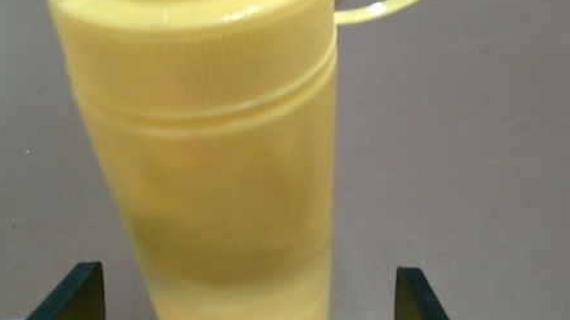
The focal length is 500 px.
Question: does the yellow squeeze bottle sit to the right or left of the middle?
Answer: Left.

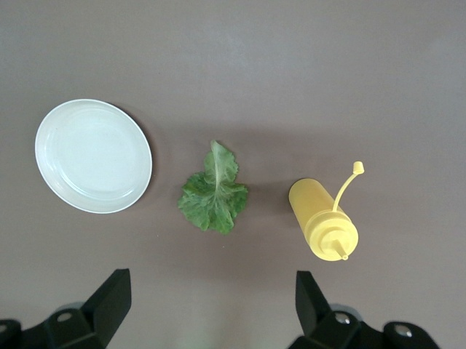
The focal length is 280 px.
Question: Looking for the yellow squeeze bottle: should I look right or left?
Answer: Right.

